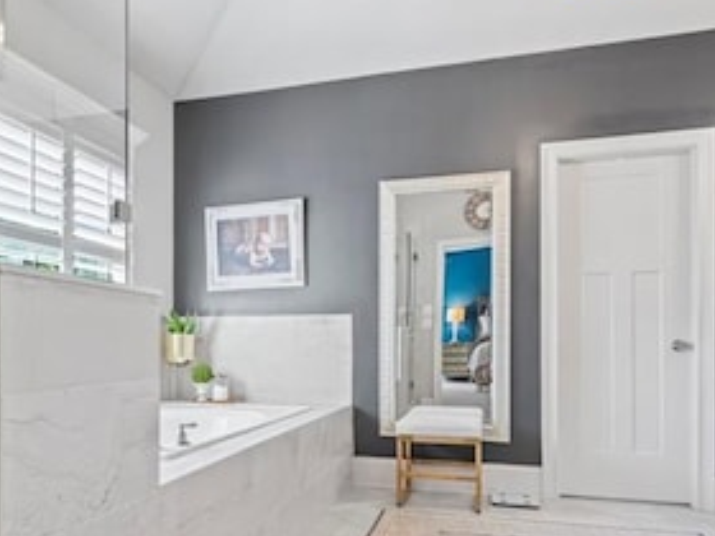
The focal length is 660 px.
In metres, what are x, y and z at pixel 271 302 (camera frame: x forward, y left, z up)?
(4.19, 0.58, -0.24)

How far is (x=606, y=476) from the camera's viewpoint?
3.78 m

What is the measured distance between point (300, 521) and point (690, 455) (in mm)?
2180

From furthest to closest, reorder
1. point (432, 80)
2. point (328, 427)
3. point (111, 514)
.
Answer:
point (432, 80) → point (328, 427) → point (111, 514)

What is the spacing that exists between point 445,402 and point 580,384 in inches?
29.6

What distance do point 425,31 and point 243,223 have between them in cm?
153

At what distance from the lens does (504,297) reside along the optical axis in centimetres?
389

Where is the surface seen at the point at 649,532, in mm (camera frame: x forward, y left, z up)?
(3118, -1329, -1245)

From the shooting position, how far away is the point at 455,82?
13.6ft

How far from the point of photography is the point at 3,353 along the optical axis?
109cm

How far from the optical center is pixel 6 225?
160 cm

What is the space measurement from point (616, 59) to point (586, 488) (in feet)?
7.82

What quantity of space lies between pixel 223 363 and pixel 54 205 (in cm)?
248

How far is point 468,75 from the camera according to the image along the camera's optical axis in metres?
4.15

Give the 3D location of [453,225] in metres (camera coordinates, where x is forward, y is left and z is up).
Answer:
(4.05, -0.53, 0.22)

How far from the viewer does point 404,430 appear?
3489 millimetres

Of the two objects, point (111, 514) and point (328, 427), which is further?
point (328, 427)

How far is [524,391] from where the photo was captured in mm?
3823

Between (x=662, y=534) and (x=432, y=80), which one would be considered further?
(x=432, y=80)

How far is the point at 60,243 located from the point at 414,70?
301 cm

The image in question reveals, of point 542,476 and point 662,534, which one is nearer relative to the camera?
point 662,534

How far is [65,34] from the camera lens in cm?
227

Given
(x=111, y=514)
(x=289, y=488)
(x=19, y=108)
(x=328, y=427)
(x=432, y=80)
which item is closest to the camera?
(x=111, y=514)
